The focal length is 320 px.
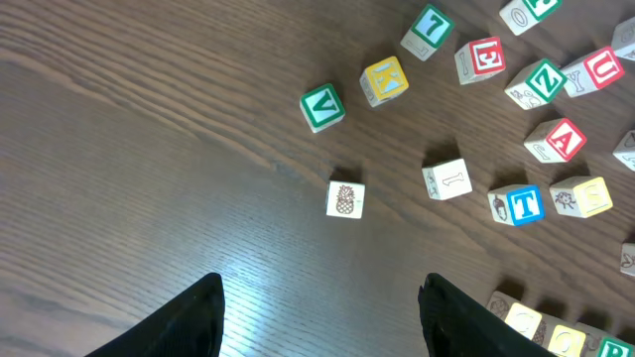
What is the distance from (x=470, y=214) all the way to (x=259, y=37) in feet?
0.87

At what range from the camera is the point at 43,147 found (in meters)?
0.29

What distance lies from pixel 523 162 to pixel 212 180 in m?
0.30

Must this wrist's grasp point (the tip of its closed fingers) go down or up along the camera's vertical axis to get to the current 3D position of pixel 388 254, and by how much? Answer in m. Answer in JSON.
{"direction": "down", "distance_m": 0.038}

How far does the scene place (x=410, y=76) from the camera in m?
0.31

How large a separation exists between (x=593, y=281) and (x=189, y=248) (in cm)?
39.8

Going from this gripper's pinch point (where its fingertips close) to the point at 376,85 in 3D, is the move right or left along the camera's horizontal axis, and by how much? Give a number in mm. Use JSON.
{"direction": "right", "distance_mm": 50}

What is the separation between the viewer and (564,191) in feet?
0.98

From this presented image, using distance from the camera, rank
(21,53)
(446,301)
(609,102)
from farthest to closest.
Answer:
(609,102) → (21,53) → (446,301)

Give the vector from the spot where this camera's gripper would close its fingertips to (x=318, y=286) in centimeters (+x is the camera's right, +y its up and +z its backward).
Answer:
(0.0, -6.8, -21.1)

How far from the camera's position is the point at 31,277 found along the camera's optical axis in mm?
292

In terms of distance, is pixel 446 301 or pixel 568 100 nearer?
pixel 446 301

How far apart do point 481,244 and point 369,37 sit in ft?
0.75

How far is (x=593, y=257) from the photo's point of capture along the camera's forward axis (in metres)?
0.32

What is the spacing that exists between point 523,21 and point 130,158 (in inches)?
15.21

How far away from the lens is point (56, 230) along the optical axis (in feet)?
0.96

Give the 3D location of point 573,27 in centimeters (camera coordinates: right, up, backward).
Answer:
(25.2, 15.0, -31.6)

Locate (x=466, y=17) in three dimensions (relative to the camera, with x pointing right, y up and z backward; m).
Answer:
(0.143, 0.157, -0.311)

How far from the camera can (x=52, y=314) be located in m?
0.29

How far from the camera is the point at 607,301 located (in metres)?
0.32

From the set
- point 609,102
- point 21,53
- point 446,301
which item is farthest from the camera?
point 609,102

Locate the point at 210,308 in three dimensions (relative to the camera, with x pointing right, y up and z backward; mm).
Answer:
(-29, -34, -85)

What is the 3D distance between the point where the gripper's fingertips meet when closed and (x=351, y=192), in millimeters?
184

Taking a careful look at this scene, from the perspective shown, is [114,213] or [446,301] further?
[114,213]

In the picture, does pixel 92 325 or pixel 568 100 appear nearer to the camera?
pixel 92 325

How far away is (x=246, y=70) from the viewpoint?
301 millimetres

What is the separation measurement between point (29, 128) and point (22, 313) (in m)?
0.17
